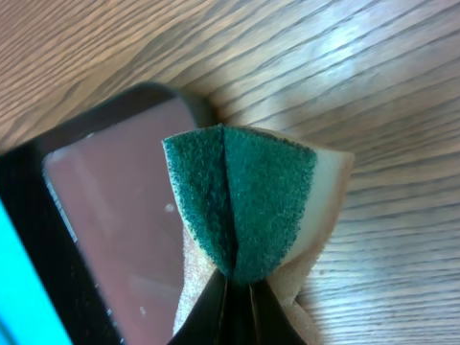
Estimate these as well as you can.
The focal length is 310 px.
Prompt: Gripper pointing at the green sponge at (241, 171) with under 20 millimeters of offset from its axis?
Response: Nope

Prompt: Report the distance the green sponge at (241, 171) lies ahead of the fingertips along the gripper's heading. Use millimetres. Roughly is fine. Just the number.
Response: 5

